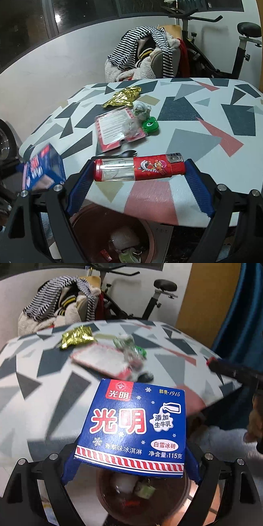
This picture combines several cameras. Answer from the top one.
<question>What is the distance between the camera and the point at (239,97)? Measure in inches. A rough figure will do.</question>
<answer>13 inches</answer>
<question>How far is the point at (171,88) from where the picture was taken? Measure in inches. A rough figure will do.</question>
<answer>19 inches</answer>
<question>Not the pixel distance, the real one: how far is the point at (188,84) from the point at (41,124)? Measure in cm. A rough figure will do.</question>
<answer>69 centimeters</answer>
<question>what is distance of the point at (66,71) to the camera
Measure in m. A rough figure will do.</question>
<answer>1.02 meters</answer>
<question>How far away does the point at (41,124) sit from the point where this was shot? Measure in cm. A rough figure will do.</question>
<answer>52 centimeters</answer>
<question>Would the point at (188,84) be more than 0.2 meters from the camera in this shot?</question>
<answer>Yes</answer>
